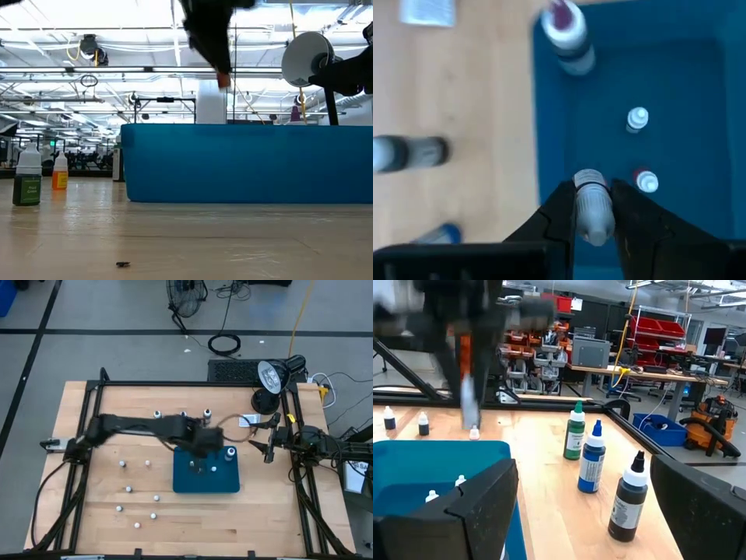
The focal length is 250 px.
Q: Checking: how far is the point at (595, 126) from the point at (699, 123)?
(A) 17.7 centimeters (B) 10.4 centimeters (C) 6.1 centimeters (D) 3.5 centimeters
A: (B)
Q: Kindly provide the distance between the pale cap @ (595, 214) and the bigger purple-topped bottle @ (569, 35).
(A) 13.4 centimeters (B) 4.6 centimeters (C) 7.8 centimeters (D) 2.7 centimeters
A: (A)
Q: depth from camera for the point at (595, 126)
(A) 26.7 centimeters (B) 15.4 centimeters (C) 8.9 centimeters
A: (A)
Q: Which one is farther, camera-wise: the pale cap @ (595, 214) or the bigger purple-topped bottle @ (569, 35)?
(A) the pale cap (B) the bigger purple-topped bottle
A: (B)
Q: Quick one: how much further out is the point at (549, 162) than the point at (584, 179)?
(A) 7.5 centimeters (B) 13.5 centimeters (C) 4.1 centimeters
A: (B)
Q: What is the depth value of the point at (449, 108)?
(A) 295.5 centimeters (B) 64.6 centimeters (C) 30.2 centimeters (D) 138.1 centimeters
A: (C)
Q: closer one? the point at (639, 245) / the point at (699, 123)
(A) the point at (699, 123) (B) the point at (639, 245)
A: (B)
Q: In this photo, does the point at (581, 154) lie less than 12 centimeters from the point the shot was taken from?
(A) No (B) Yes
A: (A)
